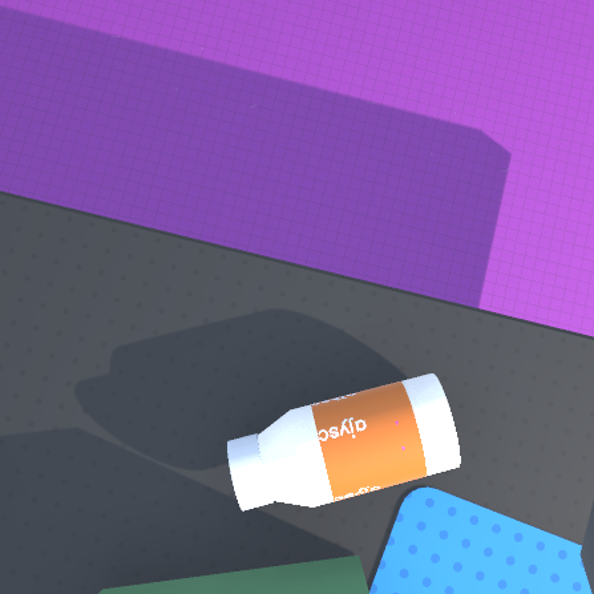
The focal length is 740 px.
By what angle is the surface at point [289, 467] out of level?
24°
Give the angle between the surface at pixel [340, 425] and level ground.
30°
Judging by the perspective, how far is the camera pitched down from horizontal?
84°
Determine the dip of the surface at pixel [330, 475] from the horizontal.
21°
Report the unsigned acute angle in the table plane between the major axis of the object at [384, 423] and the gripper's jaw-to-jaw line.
15°
